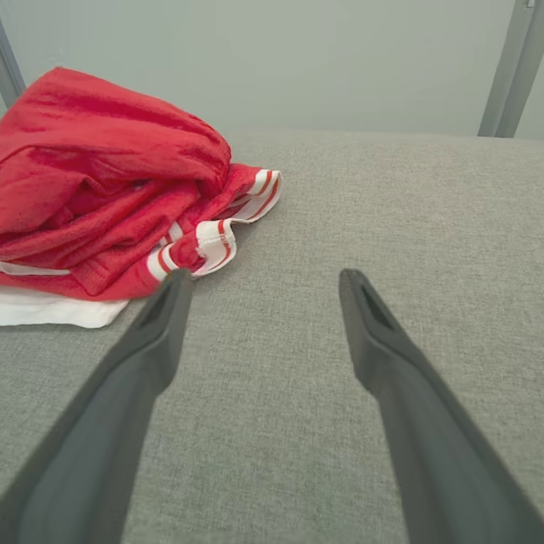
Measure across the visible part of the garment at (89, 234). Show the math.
Real span ≈ 15.7 cm
Opposite edges: (30, 324), (175, 106)
Apparent span = √((175 − 30)² + (324 − 106)²) = 262 px
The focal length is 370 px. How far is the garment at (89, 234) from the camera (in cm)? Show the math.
Distance from the camera = focal length × real span / apparent span = 370 × 15.7 / 262 = 22.2 cm
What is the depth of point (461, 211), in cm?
25.8
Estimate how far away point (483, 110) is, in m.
0.656
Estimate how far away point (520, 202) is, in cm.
26.3
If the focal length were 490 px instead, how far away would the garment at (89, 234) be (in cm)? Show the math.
Distance from the camera = focal length × real span / apparent span = 490 × 15.7 / 262 = 29.4 cm
